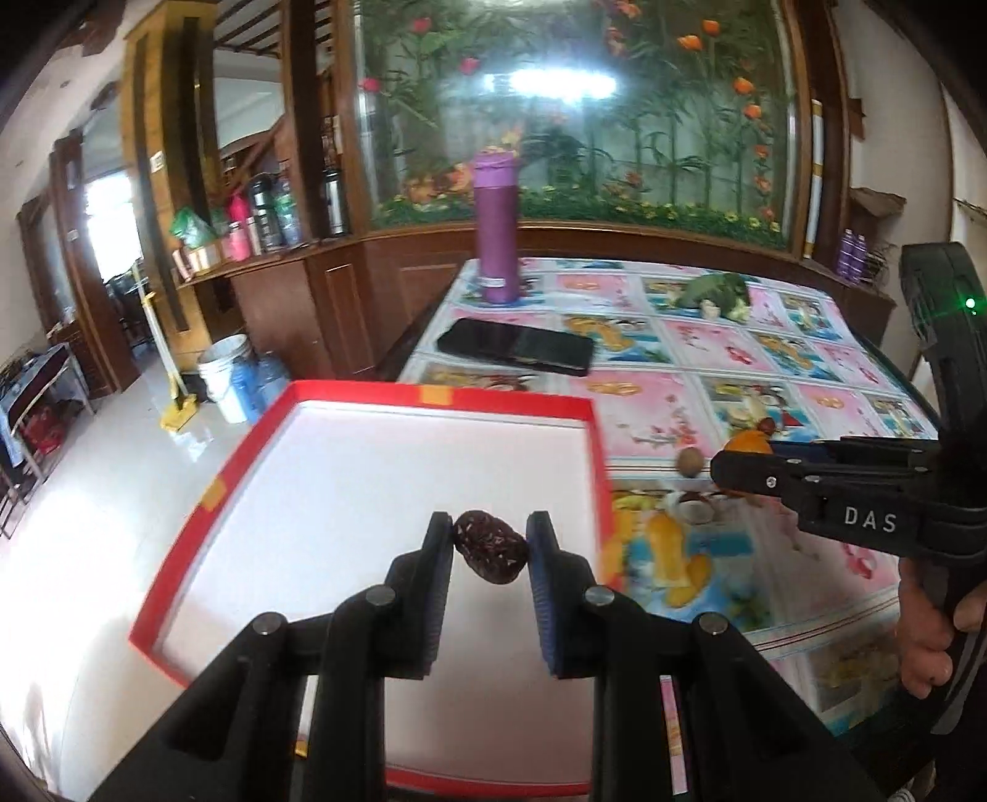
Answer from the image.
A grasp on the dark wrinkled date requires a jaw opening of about 1.8 cm.
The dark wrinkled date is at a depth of 11.4 cm.
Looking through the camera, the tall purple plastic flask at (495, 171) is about 41.8 cm away.
